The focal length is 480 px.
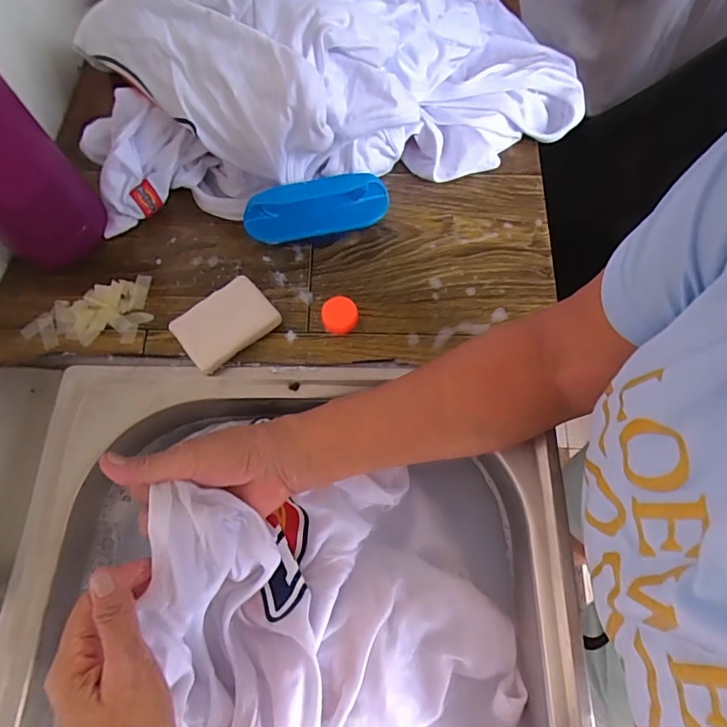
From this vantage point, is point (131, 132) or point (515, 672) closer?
point (515, 672)

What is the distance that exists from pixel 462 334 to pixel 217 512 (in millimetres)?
241

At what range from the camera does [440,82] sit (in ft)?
1.448

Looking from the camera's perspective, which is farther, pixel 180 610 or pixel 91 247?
pixel 91 247

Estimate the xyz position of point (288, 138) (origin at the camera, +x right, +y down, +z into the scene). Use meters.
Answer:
(-0.059, -0.177, 0.375)

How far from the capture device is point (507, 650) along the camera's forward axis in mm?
354

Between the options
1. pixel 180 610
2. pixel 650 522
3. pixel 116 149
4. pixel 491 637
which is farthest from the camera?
pixel 116 149

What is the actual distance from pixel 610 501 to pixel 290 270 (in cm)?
31.4

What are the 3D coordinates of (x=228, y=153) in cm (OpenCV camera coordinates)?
(-11.4, -17.7, 40.3)

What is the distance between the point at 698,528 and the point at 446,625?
0.756ft

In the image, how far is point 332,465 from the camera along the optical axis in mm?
352

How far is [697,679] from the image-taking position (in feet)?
0.601

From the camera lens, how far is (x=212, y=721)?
1.091 feet

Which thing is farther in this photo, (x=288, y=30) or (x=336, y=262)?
(x=336, y=262)

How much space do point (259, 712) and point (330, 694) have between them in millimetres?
52

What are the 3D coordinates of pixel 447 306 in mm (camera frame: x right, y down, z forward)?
(74, -51, 421)

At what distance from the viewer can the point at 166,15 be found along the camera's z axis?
1.217 feet

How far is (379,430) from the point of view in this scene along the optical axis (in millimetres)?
353

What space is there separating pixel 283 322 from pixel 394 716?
0.308 metres

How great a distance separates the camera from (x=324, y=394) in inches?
15.74

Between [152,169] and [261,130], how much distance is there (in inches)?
5.09

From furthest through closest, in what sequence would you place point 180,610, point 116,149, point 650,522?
point 116,149, point 180,610, point 650,522

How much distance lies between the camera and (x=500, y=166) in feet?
1.569
